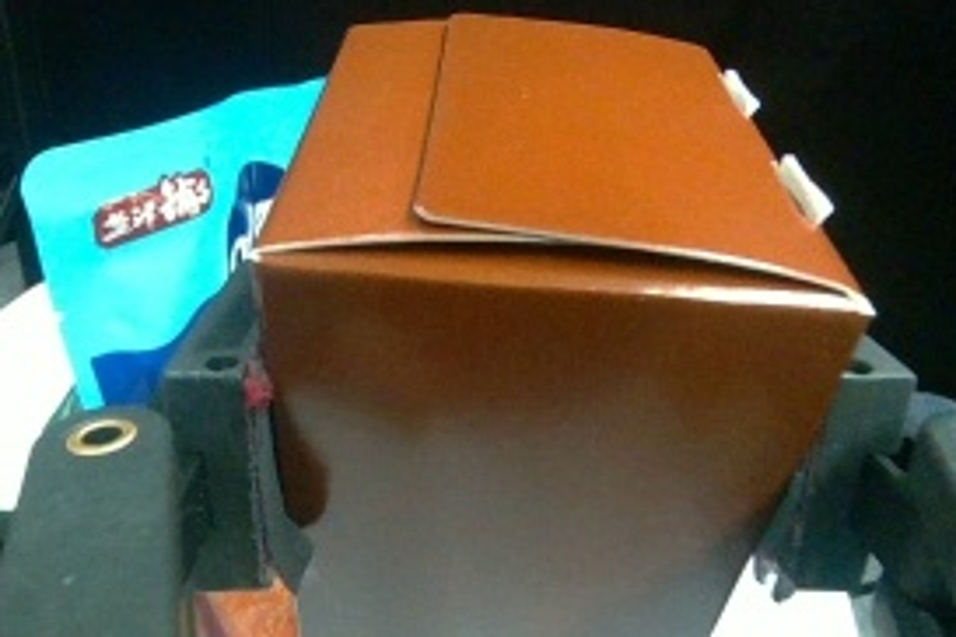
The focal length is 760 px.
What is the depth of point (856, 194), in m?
0.955
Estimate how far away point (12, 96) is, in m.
1.358
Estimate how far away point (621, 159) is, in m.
0.085
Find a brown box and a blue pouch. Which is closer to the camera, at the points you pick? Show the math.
Brown box: at (565, 383), depth: about 7.4 cm
Blue pouch: at (162, 246), depth: about 20.8 cm
Comparison: 7.4 < 20.8
Closer: brown box
